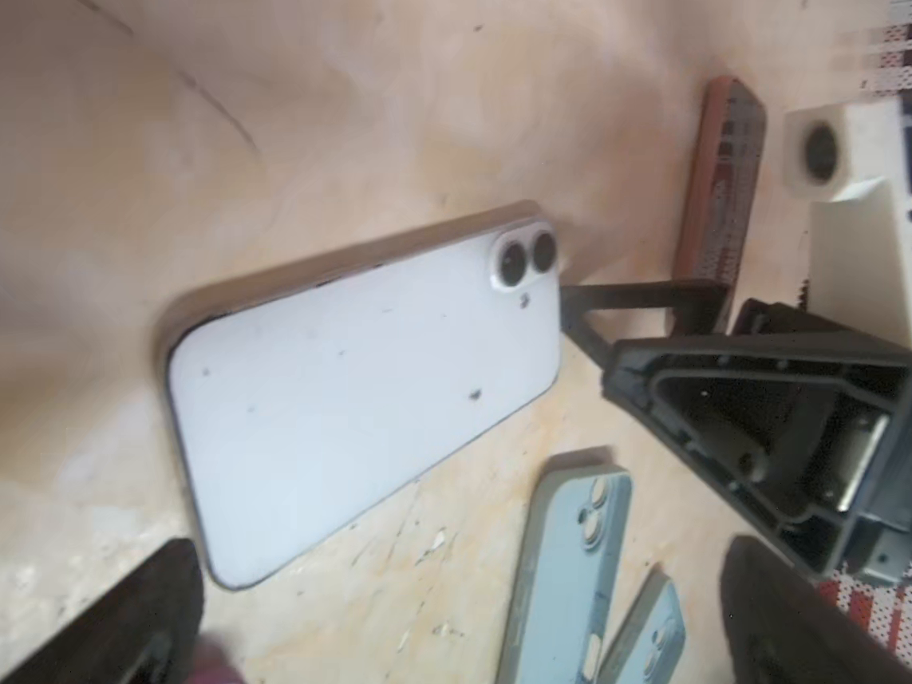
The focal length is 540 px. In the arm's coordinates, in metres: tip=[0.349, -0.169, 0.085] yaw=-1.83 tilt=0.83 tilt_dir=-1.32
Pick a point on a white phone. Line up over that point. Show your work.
White phone: at (330, 386)
Where the gripper would land: (269, 444)
Offset right in the image ≈ 0.019 m
Offset up in the image ≈ 0.012 m
Image right, in the arm's axes = (cos(yaw), sin(yaw)) = (cos(-1.83), sin(-1.83)) = (-0.256, -0.967)
Image up, in the arm's axes = (-sin(yaw), cos(yaw)) = (0.967, -0.256)
Move = offset right × image right + offset up × image up = 0.019 × (-0.256, -0.967) + 0.012 × (0.967, -0.256) = (0.007, -0.021) m
Target = tip + move = (0.349, -0.169) + (0.007, -0.021) = (0.356, -0.190) m
Distance to move = √(0.007² + (-0.021)²) = 0.022 m
Lined up already (within 0.02 m)? 0.022 ≥ 0.02, so no
